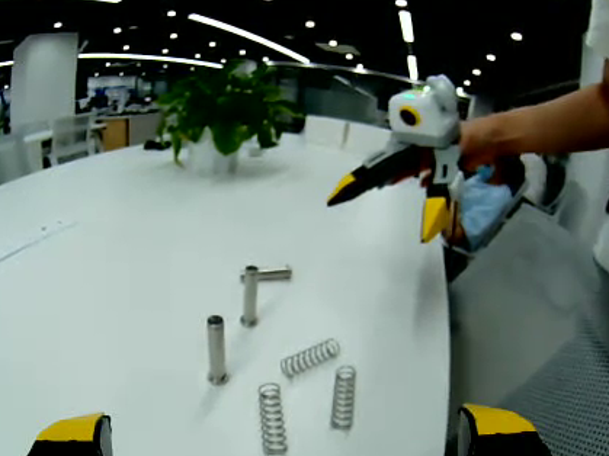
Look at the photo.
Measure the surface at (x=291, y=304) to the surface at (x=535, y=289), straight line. 0.267 meters.
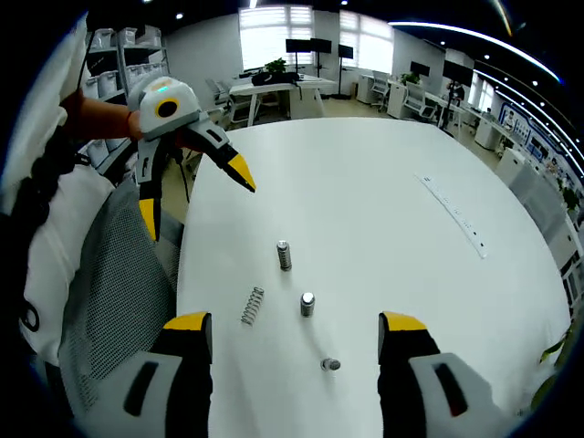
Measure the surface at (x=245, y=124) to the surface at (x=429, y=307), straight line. 2.734 meters.
